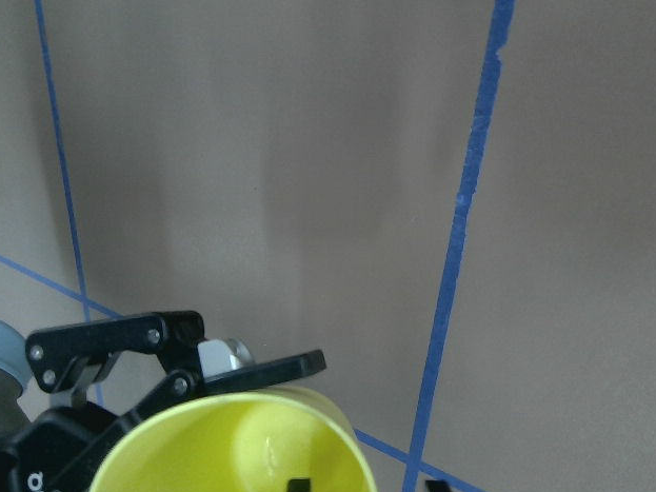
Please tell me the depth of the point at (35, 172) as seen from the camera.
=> 0.497m
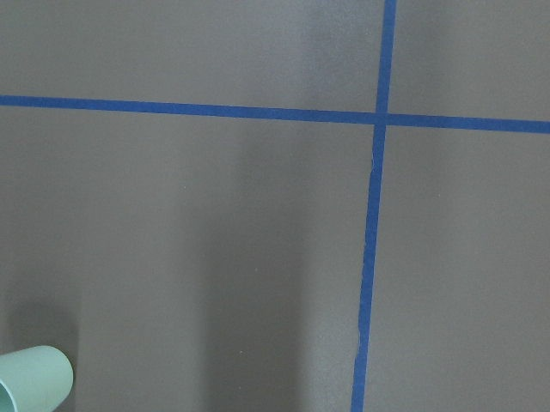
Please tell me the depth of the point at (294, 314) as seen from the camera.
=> 0.351m
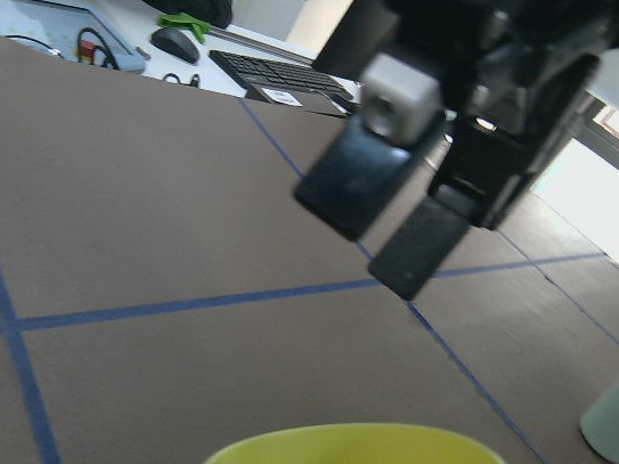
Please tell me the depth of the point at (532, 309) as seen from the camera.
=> 0.757m
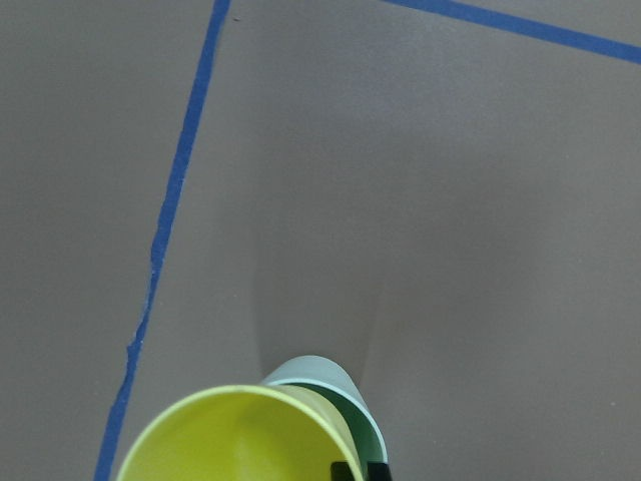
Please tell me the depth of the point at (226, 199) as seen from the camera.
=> 0.295m
